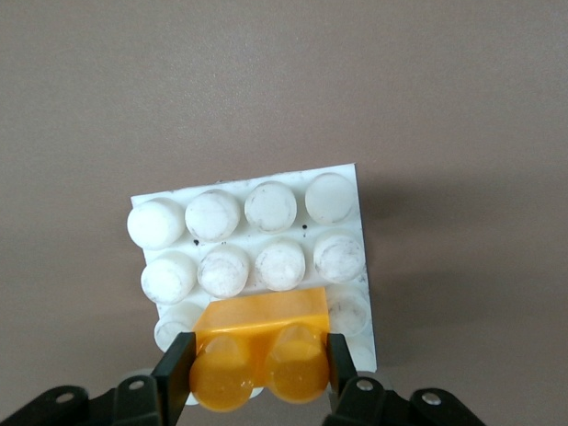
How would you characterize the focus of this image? Slightly soft
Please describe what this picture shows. A black two-fingered gripper holds an orange toy brick with rounded studs over a larger white studded brick, against a plain brownish-grey surface.
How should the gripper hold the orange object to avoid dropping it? Firmly, by its opposite sides
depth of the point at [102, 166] 20.1 centimetres.
